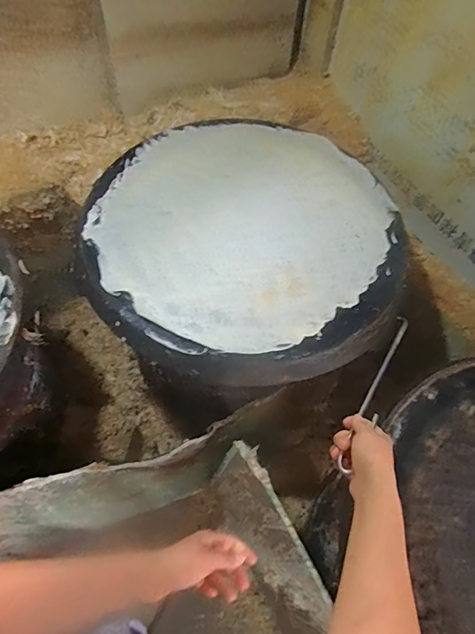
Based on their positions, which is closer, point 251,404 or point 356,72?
point 251,404

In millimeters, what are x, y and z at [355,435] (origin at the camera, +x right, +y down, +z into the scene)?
(137, 137, 462)

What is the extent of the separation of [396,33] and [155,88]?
58.1cm

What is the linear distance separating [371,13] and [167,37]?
47.2 centimetres

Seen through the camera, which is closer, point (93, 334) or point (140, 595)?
point (140, 595)

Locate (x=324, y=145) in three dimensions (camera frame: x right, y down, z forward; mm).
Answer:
(190, -374, 871)

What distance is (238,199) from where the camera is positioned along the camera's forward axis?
750 mm

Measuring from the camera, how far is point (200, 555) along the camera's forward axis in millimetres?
426

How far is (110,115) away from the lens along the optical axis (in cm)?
104.7

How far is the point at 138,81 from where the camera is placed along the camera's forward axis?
1.001 m

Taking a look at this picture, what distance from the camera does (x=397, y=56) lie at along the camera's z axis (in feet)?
2.939

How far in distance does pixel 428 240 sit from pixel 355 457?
78.5cm

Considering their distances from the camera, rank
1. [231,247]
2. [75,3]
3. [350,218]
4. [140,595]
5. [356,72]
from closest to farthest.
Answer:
[140,595], [231,247], [350,218], [75,3], [356,72]

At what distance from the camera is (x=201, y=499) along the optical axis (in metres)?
1.205

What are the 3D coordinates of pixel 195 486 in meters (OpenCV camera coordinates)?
(-0.127, 0.509, 1.202)

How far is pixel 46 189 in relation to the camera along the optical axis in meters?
0.961

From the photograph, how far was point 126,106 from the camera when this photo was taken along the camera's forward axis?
1034mm

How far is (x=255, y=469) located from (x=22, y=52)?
99.0 centimetres

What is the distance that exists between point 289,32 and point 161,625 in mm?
1638

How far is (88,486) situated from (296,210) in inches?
26.66

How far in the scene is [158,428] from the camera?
3.420ft

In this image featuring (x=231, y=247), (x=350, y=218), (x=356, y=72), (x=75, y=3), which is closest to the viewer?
(x=231, y=247)
